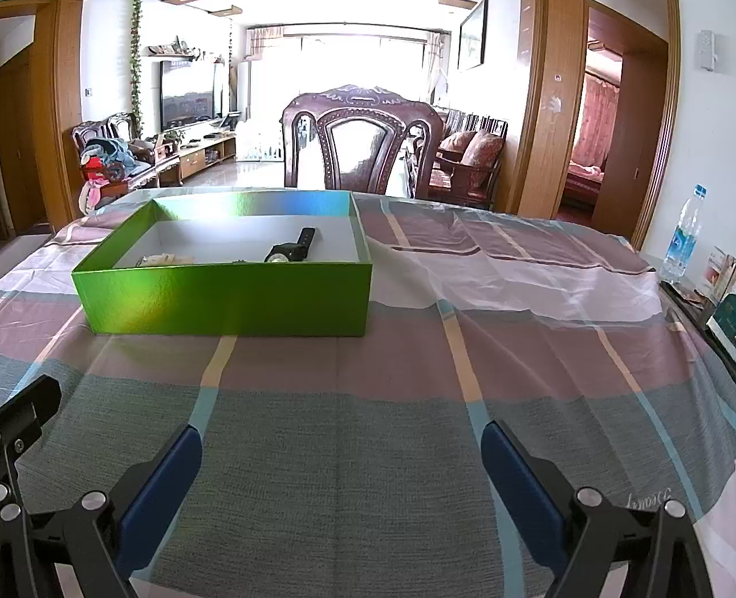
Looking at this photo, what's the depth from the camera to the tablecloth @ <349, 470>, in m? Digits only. 0.202
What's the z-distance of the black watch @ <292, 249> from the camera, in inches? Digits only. 14.9
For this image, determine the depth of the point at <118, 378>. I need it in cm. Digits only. 23.6
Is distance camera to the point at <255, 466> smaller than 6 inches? No
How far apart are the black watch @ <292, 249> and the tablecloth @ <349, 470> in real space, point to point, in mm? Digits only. 251
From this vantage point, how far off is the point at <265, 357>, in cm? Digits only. 28.0
